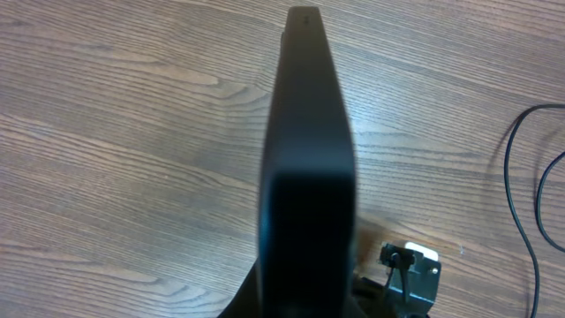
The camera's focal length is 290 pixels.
depth to the point at x=521, y=186: 40 cm
3D dist the point at x=233, y=251 to the point at x=63, y=221: 23 cm
the point at x=63, y=221 range from camera: 38 cm
real distance the point at x=521, y=186 to the point at x=374, y=253: 23 cm
estimated depth of the point at x=374, y=253: 40 cm
the point at x=94, y=287 z distance from camera: 39 cm
